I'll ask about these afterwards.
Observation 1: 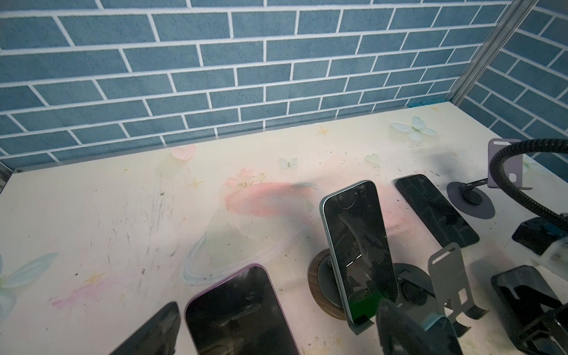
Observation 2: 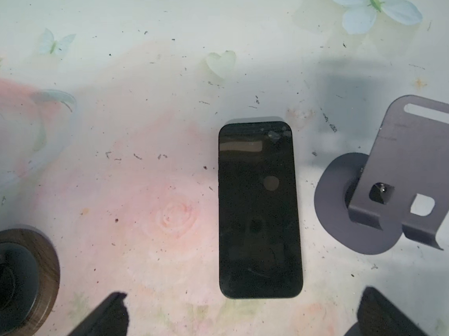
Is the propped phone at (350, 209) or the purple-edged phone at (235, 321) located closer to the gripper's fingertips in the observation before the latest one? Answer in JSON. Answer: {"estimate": "purple-edged phone"}
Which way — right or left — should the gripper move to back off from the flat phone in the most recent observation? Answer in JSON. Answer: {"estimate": "left"}
